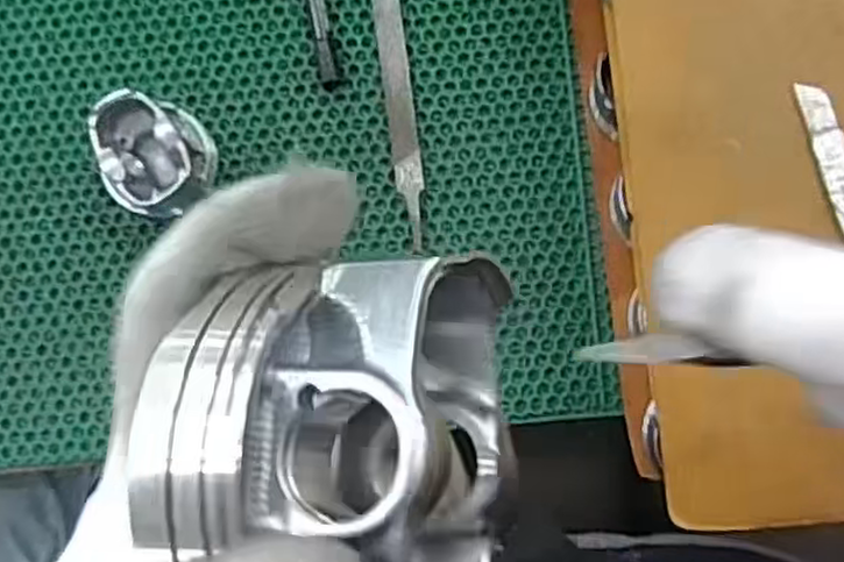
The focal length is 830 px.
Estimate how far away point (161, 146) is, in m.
0.57
